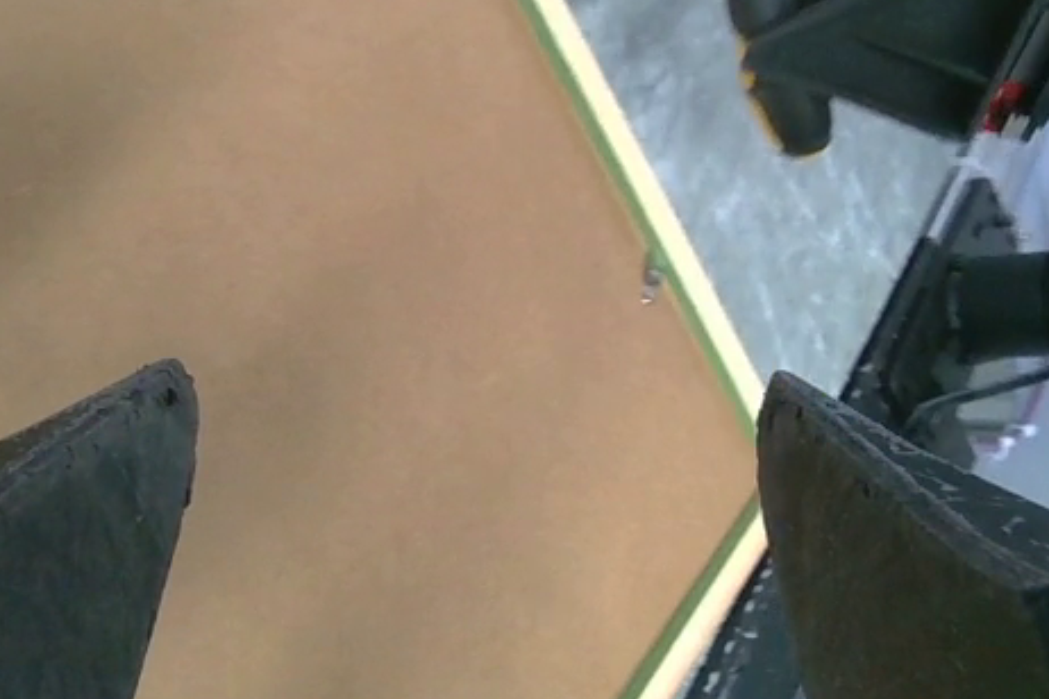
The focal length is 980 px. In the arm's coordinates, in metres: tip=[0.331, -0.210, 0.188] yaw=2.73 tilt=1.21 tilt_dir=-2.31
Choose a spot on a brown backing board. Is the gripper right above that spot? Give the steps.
Brown backing board: pixel (60, 89)
Spot straight below the gripper: (115, 422)
Error right in the image ≈ -0.026 m
Error up in the image ≈ 0.091 m
Image right, in the arm's axes = (cos(yaw), sin(yaw)) = (cos(2.73), sin(2.73)) = (-0.916, 0.400)
Image up, in the arm's axes = (-sin(yaw), cos(yaw)) = (-0.400, -0.916)
Move = error right × image right + error up × image up = -0.026 × (-0.916, 0.400) + 0.091 × (-0.400, -0.916) = (-0.013, -0.094) m
Goal = tip + move = (0.331, -0.210) + (-0.013, -0.094) = (0.318, -0.304) m
Distance to move = √((-0.013)² + (-0.094)²) = 0.095 m
Lined up (within 0.02 m)? 0.095 ≥ 0.02, so no
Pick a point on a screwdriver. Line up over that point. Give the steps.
Screwdriver: pixel (795, 112)
Spot straight below the gripper: (115, 422)
Error right in the image ≈ 0.200 m
Error up in the image ≈ 0.116 m
Image right, in the arm's axes = (cos(yaw), sin(yaw)) = (cos(2.73), sin(2.73)) = (-0.916, 0.400)
Image up, in the arm's axes = (-sin(yaw), cos(yaw)) = (-0.400, -0.916)
Move = error right × image right + error up × image up = 0.200 × (-0.916, 0.400) + 0.116 × (-0.400, -0.916) = (-0.230, -0.026) m
Goal = tip + move = (0.331, -0.210) + (-0.230, -0.026) = (0.101, -0.236) m
Distance to move = √((-0.230)² + (-0.026)²) = 0.231 m
Lined up already (within 0.02 m)? 0.231 ≥ 0.02, so no
